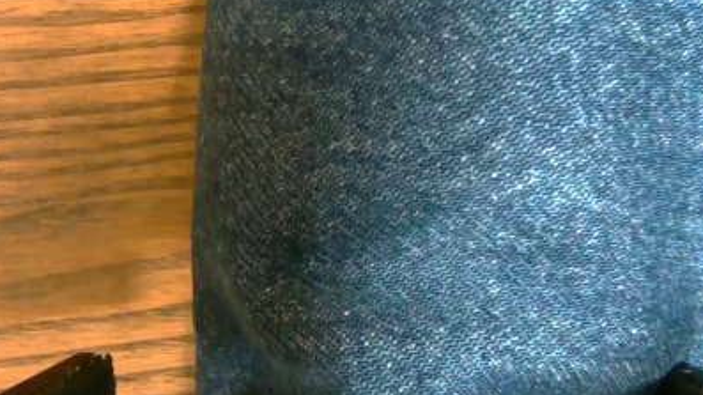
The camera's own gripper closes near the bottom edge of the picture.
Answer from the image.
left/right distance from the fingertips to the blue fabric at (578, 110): Right: 2.9 centimeters
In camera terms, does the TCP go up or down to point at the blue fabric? Up
